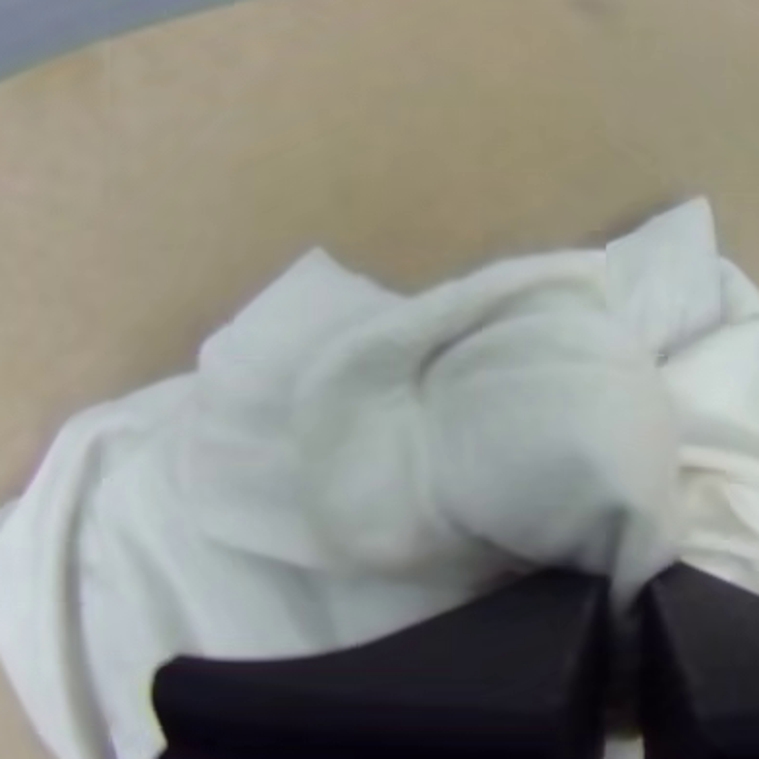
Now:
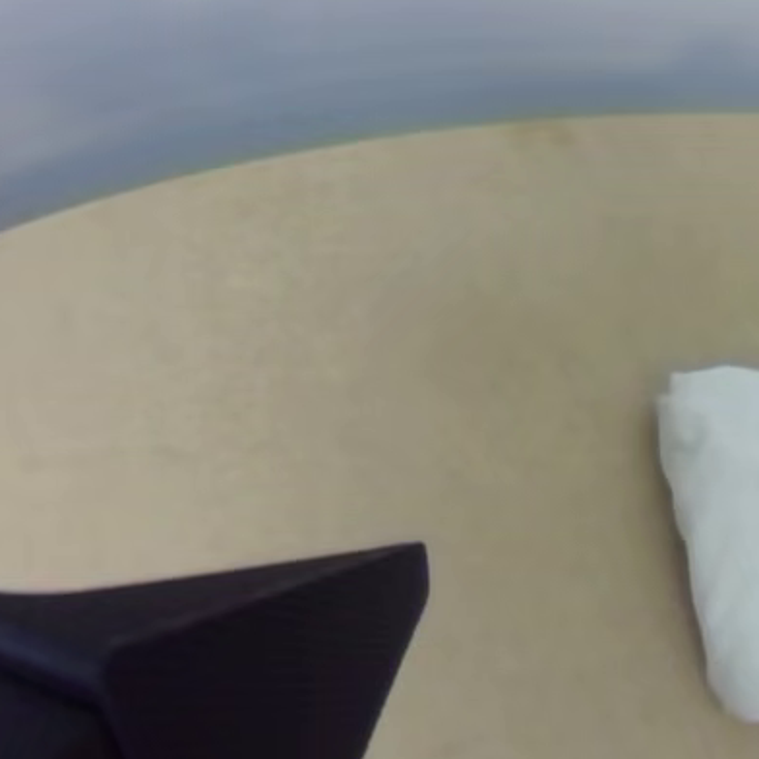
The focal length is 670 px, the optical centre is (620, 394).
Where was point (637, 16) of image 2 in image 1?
out of view
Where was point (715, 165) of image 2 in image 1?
[305, 61]
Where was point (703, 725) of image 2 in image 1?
out of view
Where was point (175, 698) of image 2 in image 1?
on the gripper
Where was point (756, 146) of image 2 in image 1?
[380, 22]
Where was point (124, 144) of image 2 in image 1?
out of view
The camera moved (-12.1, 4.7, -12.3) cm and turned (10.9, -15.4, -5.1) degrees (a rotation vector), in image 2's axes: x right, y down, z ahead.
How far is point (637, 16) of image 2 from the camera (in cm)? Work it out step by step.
In image 1: out of view, so can't triangulate
Depth ≈ 48.9 cm
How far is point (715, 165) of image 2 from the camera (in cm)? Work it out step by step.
In image 1: (305, 61)
Lens distortion: too large to triangulate
Depth ≈ 43.2 cm
